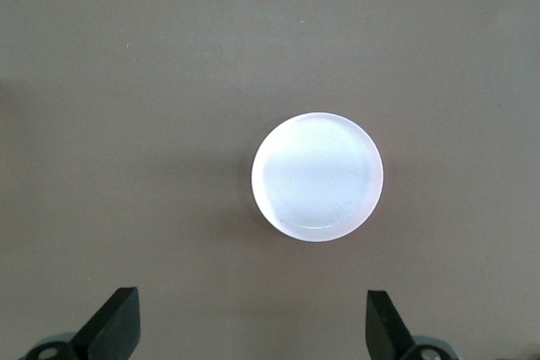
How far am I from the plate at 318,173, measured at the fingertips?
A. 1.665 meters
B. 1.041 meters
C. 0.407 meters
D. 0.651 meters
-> C
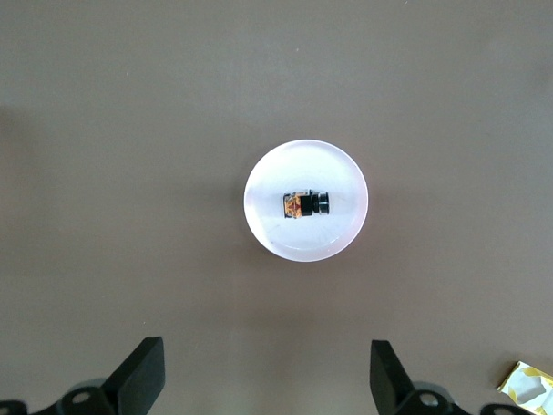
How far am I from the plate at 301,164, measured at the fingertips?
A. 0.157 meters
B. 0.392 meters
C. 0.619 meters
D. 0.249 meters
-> B
